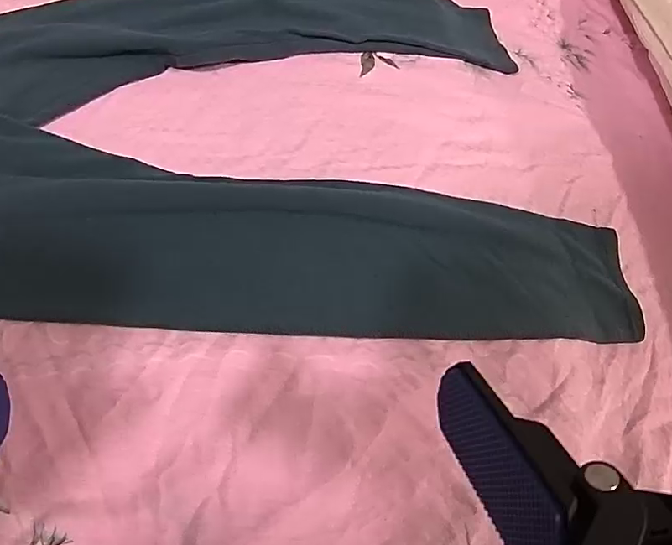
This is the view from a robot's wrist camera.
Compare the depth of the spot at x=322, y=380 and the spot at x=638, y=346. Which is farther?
the spot at x=638, y=346

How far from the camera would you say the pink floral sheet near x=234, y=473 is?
10.4 inches

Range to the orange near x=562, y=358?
not in view

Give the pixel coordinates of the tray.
not found

